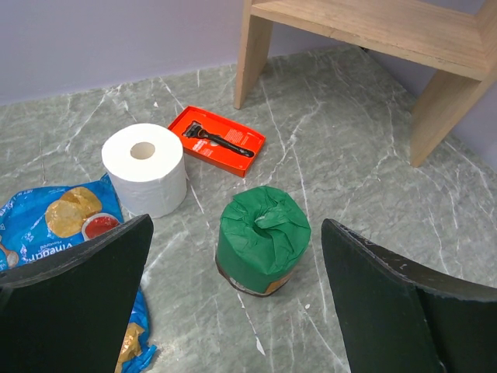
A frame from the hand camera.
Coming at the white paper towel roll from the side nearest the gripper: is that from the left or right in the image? Right
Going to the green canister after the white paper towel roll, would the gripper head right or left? Right
